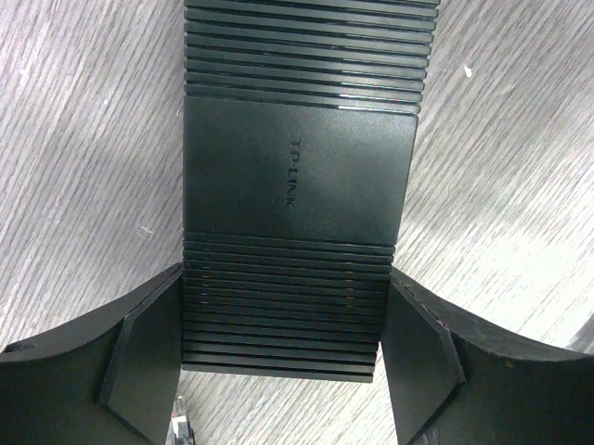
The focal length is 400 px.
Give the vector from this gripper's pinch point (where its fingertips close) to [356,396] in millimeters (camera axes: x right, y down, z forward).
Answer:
(33, 59, 30)

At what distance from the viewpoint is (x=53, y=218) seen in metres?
0.139

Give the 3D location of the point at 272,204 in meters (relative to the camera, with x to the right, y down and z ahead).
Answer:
(-0.007, -0.005, 0.117)

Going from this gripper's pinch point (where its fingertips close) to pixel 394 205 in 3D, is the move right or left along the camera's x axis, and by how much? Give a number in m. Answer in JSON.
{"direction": "right", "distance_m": 0.035}

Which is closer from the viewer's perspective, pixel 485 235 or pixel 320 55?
pixel 320 55

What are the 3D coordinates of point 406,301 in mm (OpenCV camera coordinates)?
(30, 22, 110)

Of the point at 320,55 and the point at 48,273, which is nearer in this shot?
the point at 320,55

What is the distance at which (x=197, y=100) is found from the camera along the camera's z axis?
108mm

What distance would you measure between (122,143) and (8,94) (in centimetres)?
3.7

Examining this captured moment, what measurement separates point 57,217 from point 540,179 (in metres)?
0.180

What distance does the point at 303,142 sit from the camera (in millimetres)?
112

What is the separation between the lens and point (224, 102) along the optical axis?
10.8 cm

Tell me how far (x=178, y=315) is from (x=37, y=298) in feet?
0.205

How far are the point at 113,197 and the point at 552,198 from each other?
16.6 centimetres

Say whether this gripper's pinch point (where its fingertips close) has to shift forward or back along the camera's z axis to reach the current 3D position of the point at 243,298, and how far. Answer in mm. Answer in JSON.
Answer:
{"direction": "back", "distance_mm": 24}

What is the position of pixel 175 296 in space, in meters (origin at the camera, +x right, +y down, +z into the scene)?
(-0.038, 0.023, 0.125)

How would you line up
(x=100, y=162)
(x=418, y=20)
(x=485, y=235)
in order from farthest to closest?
(x=485, y=235) → (x=100, y=162) → (x=418, y=20)

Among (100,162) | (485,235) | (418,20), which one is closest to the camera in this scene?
(418,20)

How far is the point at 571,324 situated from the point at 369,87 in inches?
5.88

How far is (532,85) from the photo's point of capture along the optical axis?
14.3 cm

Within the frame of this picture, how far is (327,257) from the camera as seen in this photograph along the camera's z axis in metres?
0.122

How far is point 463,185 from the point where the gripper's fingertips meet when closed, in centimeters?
7.7

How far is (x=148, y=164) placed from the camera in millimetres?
137

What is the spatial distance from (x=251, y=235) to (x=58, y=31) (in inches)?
3.44

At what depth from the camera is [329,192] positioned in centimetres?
11.7

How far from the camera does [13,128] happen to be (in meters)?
0.128
